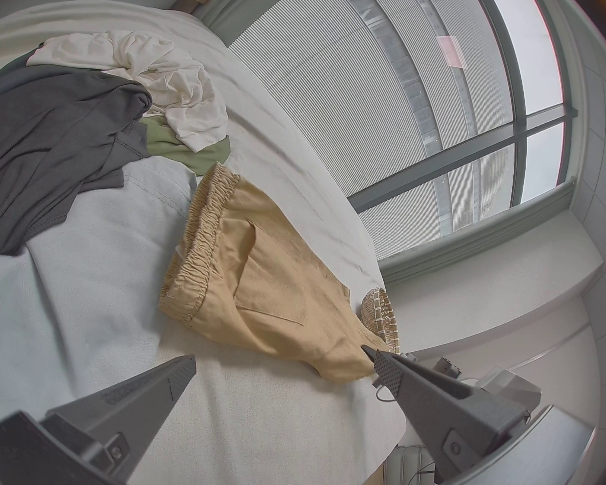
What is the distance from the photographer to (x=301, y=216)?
0.491m

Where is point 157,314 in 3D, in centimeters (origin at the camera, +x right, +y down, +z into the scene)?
(-12.7, 6.2, 13.3)

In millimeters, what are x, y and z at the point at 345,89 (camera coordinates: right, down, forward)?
(266, -894, 961)

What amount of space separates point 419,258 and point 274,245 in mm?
1876

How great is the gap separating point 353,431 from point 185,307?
47.1 centimetres

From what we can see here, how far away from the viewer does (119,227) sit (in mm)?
116

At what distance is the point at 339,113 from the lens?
41.99 inches

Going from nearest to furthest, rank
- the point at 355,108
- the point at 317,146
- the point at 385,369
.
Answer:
the point at 385,369 → the point at 355,108 → the point at 317,146

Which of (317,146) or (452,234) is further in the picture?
(452,234)

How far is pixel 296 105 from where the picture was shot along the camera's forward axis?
101.1cm

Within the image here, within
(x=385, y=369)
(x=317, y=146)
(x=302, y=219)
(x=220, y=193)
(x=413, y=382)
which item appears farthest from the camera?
(x=317, y=146)

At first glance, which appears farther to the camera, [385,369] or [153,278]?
[153,278]

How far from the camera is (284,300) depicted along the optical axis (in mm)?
236

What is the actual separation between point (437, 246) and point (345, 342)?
1764mm

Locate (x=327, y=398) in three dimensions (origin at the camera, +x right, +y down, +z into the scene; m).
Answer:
(0.053, 0.290, 0.295)

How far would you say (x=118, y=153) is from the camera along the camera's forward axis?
12.2 centimetres

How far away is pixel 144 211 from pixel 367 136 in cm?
136.4

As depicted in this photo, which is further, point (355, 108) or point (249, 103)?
point (355, 108)

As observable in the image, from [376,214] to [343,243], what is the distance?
3.083ft

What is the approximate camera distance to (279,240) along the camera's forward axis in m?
0.271

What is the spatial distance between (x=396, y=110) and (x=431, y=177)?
528mm

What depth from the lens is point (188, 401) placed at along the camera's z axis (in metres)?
0.121

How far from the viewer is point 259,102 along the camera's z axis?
613 millimetres
